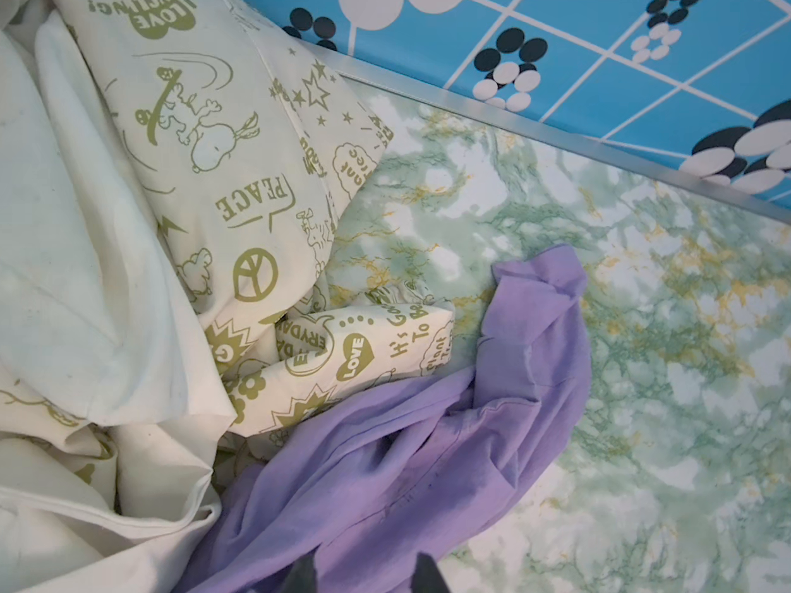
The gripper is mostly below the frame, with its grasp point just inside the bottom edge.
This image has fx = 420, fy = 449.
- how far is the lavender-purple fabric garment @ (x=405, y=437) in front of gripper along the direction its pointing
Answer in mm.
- 149 millimeters.
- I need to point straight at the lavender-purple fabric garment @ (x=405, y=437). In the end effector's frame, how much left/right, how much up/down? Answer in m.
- Right 0.030 meters; down 0.086 meters.
